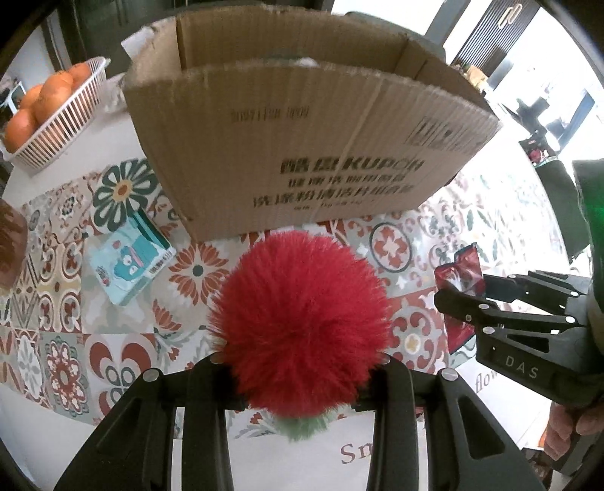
- How much distance separates the camera from pixel (404, 292)? No need to be exact.
- Pixel (404, 292) sits about 21 centimeters away.
- How far away does pixel (307, 300) sit from the point where this was shot? No need to be exact.
- Roughly 7 centimeters from the viewpoint.
- Pixel (407, 272) is further than pixel (262, 306) by how much? No need to be exact.
- About 15 centimeters.
- Camera-to-pixel (253, 279) range? No need to be exact.
- Pixel (253, 279) sits about 7 centimeters away.
